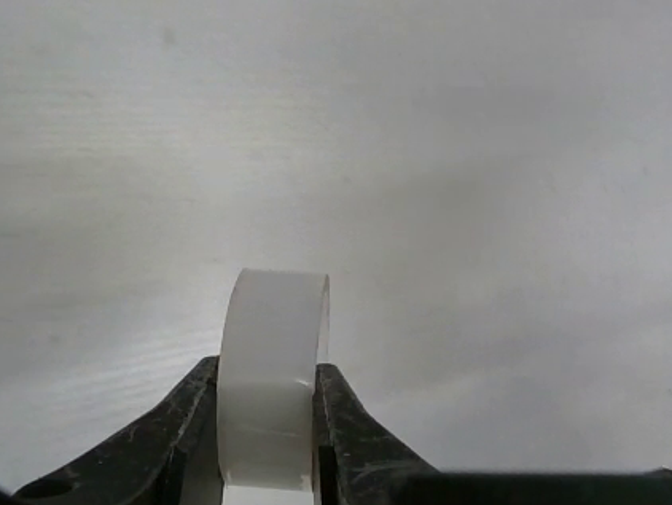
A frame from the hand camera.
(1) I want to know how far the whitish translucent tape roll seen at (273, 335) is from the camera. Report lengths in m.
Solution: About 0.137 m.
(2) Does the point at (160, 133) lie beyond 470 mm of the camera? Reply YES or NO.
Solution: NO.
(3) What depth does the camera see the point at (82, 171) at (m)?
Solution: About 0.220 m.
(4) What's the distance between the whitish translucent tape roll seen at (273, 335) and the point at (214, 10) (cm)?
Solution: About 15.2 cm.
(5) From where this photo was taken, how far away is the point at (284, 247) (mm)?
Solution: About 257 mm.
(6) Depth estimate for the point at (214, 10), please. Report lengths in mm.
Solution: About 238 mm.
